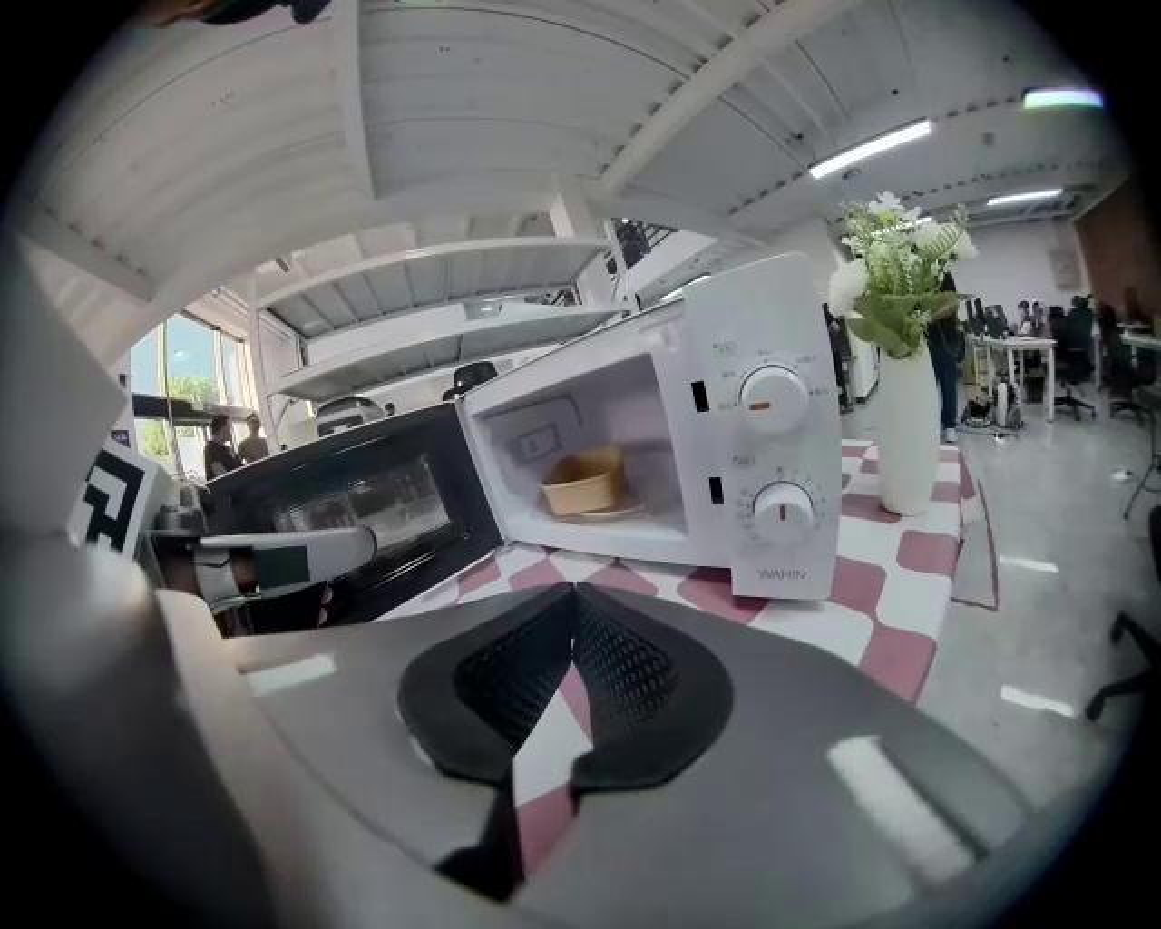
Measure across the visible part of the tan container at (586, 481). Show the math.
Physical size ≈ 10.2 cm
Opposite edges: (545, 488), (622, 475)
Size in pixels = √((622 − 545)² + (488 − 475)²) = 78 px
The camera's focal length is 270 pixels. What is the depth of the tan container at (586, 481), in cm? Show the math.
Distance = focal length × physical size ÷ size in pixels = 270 × 10.2 ÷ 78 = 35.3 cm
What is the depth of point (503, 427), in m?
0.435
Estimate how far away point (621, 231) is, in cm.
353.8
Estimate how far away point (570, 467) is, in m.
0.468
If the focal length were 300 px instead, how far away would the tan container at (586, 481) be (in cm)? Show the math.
Distance = focal length × physical size ÷ size in pixels = 300 × 10.2 ÷ 78 = 39.2 cm
